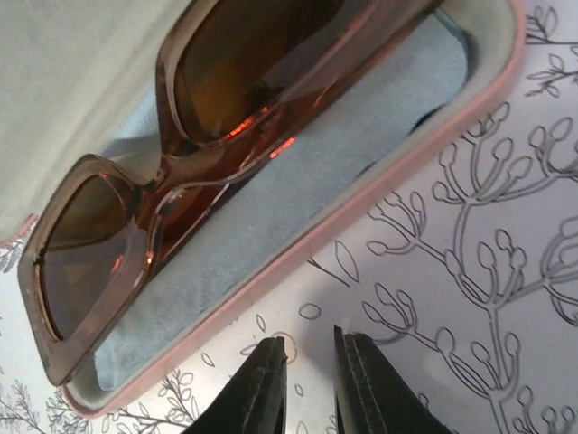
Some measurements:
Left/right direction to push the lid to the light-blue cloth located at (416, 80): right.
best vertical move in the frame to get closer to the light-blue cloth located at (416, 80): up
